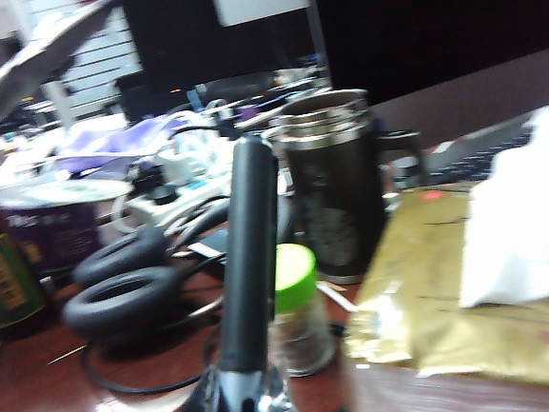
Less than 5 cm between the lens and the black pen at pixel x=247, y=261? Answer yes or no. No.
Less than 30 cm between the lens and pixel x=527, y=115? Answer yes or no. No.
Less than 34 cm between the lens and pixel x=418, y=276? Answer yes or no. Yes.
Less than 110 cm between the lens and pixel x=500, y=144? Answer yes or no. Yes.
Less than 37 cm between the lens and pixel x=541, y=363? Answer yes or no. Yes.
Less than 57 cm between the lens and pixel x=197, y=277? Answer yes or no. Yes.
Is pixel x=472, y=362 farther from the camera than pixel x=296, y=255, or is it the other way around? Pixel x=296, y=255.
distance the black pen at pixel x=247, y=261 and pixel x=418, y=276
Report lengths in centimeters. About 14.6 cm.
